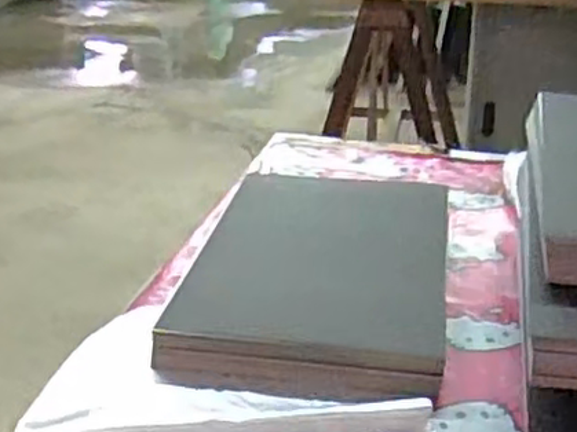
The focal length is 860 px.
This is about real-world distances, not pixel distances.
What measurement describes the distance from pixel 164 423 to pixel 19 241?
2071 millimetres

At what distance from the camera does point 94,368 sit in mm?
760

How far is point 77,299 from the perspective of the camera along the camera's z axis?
7.983 feet

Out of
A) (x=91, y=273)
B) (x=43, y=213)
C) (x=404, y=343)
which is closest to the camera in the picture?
(x=404, y=343)

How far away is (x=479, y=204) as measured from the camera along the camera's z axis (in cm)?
107.3

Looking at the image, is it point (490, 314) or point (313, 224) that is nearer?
point (490, 314)

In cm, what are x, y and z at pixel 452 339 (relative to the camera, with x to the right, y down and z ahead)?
(15.5, 11.7, 80.7)

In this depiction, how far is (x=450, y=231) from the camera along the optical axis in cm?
99.8

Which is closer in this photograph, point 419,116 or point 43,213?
point 419,116

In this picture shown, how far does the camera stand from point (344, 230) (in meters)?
0.935

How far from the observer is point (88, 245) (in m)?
2.665

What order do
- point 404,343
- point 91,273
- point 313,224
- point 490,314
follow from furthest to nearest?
point 91,273
point 313,224
point 490,314
point 404,343

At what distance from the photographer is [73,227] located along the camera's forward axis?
2.765 m

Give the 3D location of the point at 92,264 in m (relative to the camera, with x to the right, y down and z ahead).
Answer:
(-0.579, 0.145, 2.578)

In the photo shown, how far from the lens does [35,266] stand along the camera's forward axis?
8.284 ft

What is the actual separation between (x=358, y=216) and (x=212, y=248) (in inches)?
7.19

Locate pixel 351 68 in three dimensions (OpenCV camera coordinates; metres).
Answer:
(0.156, -0.365, 2.109)

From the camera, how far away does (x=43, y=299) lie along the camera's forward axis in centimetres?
242.2

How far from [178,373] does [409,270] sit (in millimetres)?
269

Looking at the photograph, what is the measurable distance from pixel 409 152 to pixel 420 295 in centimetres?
43.9

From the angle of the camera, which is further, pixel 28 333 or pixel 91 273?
pixel 91 273

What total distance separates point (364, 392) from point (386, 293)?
0.137 metres

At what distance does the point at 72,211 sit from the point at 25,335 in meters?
0.667
